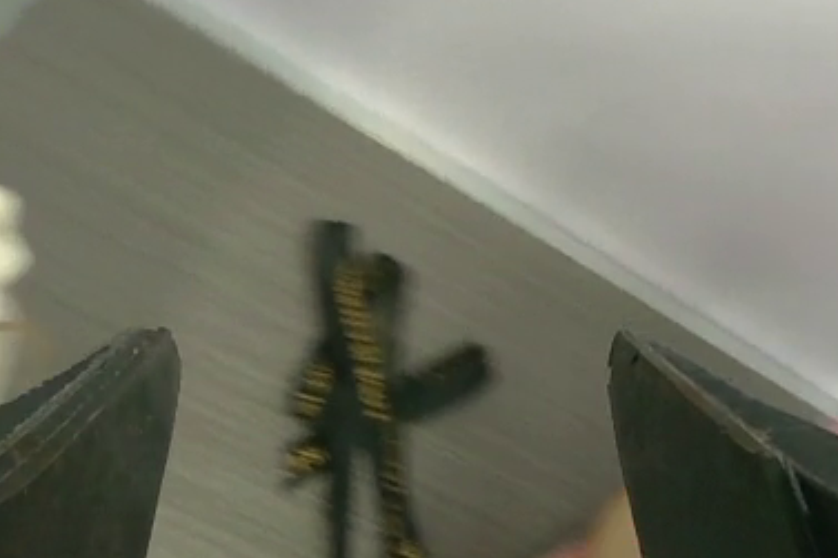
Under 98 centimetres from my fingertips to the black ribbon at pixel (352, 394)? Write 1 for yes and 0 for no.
1

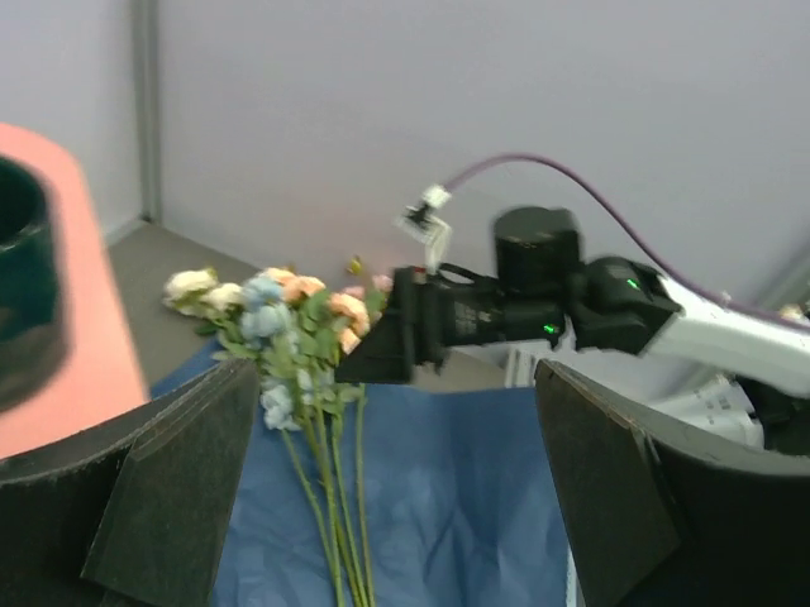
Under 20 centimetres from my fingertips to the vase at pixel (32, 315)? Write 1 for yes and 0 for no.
1

